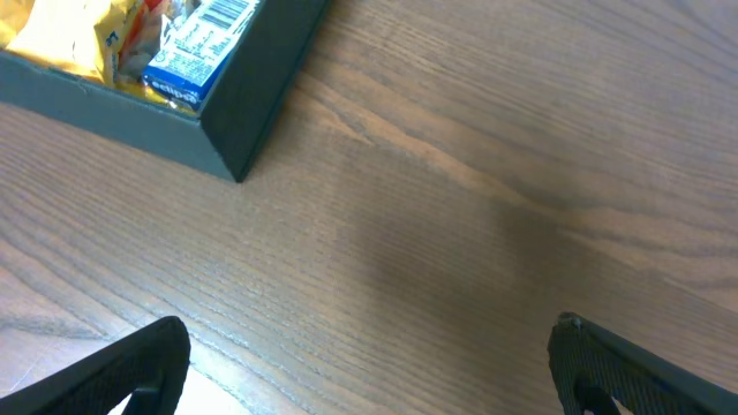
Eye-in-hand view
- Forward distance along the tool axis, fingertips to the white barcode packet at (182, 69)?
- Close to 5.1 inches.
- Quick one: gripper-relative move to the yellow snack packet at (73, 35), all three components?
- Approximately 5.8 inches left, 2.8 inches up and 5.1 inches forward.
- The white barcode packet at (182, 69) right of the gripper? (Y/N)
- N
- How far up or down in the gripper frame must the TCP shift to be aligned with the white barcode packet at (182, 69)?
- Offset is 2.2 inches up.
